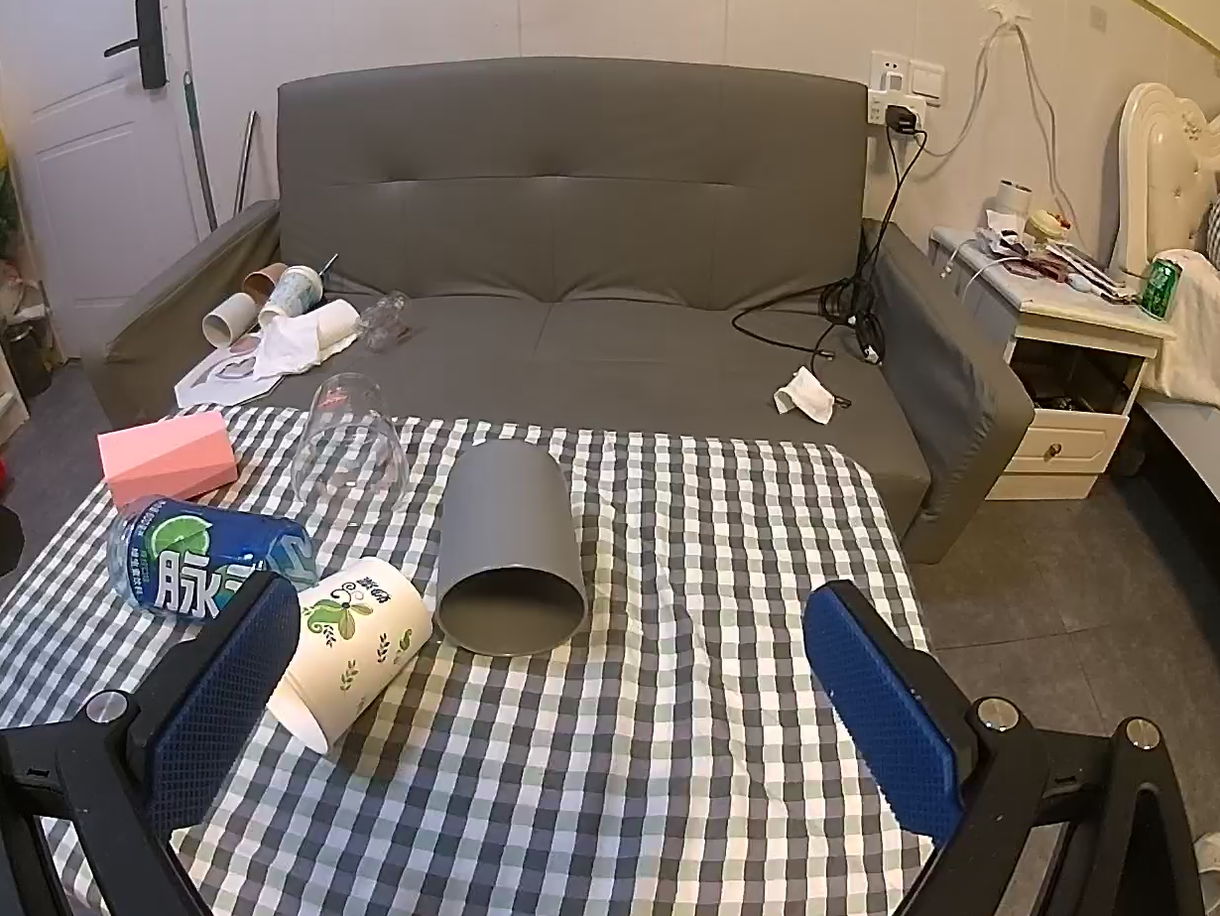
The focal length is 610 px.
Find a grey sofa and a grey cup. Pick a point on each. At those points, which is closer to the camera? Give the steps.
Grey sofa: at (574, 251), depth ~ 108.6 cm
Grey cup: at (512, 549), depth ~ 26.2 cm
Comparison: 26.2 < 108.6
Closer: grey cup
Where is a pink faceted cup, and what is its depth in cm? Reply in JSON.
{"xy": [167, 461], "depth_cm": 34.7}
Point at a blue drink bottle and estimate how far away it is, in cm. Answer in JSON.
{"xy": [201, 549], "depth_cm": 25.9}
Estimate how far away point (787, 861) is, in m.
0.188
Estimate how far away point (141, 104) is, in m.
1.139
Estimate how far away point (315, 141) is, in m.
1.071
